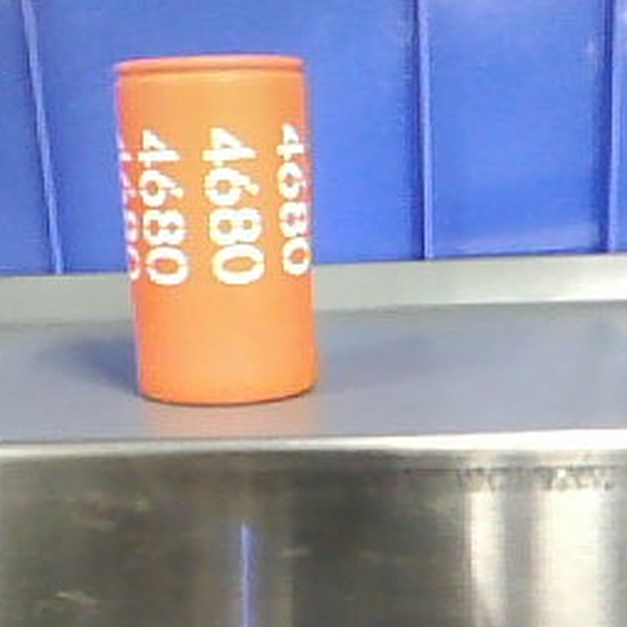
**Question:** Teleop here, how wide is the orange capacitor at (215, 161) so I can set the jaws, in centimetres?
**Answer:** Somewhere near 4.4 centimetres.

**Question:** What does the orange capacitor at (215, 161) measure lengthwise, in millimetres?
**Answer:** Best guess, 80 millimetres.

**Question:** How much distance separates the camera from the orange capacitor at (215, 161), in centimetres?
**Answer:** 27.8 centimetres from the camera.

